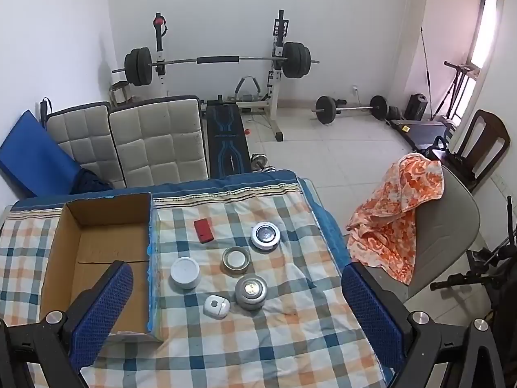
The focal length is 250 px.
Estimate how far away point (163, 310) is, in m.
0.508
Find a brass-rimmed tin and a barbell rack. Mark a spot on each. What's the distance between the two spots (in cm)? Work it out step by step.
Brass-rimmed tin: at (236, 259), depth: about 59.2 cm
Barbell rack: at (218, 59), depth: about 195.3 cm
Gap across the image: about 129.8 cm
Depth gap = 195.3 - 59.2 = 136.1 cm
Straight-line distance = sqrt(gap across the image^2 + depth gap^2) = sqrt(129.8^2 + 136.1^2) = 188.1 cm
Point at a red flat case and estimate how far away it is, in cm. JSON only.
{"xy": [204, 230], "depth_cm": 66.3}
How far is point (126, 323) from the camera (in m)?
0.467
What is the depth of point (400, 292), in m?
0.853
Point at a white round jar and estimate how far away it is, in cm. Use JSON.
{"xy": [184, 273], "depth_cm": 54.8}
